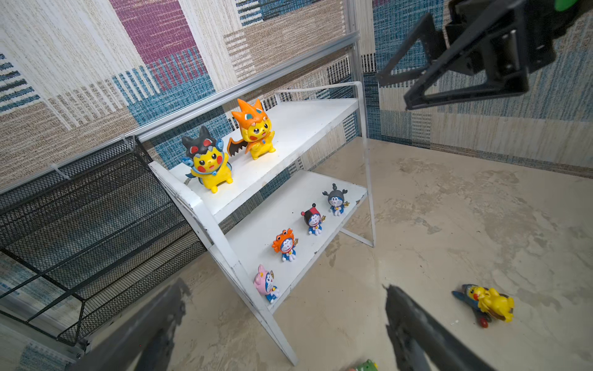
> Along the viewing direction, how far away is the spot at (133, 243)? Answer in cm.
58.6 cm
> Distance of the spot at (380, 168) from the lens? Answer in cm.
72.6 cm
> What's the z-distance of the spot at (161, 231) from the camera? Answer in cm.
61.7 cm
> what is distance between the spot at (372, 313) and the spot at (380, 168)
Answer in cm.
45.9 cm
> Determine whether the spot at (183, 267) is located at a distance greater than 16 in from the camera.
yes
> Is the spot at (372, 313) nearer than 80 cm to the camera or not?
yes
